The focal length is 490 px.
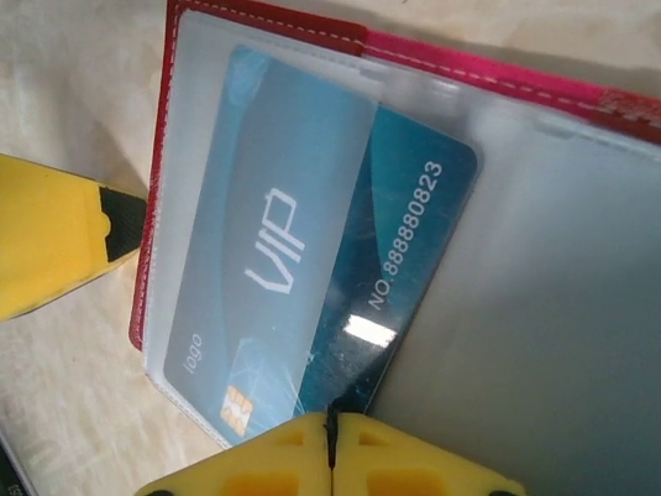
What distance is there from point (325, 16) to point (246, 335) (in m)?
0.068

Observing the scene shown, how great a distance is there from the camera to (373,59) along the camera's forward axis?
83mm

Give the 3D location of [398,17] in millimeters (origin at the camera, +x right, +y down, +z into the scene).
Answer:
(12, -41, 87)

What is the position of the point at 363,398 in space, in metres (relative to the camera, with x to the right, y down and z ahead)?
(0.006, 0.028, 0.090)

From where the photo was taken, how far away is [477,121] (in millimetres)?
72

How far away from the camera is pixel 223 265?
0.358 feet

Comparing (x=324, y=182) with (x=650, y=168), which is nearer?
(x=650, y=168)

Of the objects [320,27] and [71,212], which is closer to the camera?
[320,27]

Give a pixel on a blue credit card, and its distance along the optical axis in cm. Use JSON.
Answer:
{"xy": [405, 250], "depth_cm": 8.0}

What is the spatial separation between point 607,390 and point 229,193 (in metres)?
0.078

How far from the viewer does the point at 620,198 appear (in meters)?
0.063

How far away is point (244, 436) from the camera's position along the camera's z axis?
0.112 meters

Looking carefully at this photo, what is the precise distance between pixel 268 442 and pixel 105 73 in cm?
14.3

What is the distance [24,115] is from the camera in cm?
22.6

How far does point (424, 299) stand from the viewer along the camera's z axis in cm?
8.0

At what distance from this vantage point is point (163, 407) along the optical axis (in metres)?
0.166

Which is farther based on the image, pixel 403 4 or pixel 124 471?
pixel 124 471

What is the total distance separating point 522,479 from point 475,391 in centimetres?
1.5
